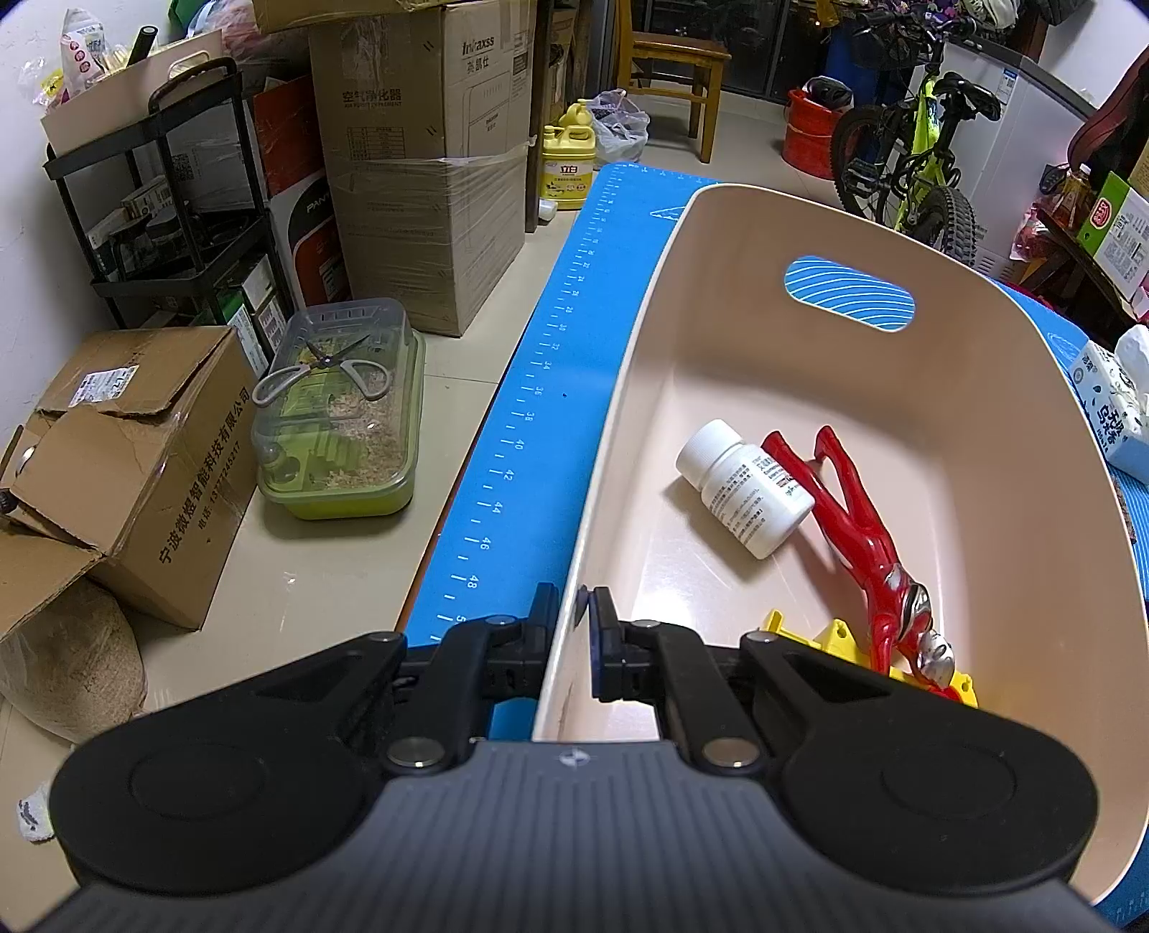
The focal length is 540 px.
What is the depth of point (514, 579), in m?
0.221
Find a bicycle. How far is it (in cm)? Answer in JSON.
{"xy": [913, 158], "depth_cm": 76.1}
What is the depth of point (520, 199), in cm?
104.2
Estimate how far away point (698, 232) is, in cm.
23.0
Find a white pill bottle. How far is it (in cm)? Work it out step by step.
Position in the image: (747, 489)
Endpoints: (712, 515), (770, 456)
Span in pixels = sqrt((770 - 712)^2 + (515 - 456)^2) = 83 px
Real span: about 3.7 cm
Depth = focal length * real span / span in pixels = 540 * 3.7 / 83 = 24.1 cm
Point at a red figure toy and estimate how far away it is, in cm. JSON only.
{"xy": [872, 545], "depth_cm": 20.8}
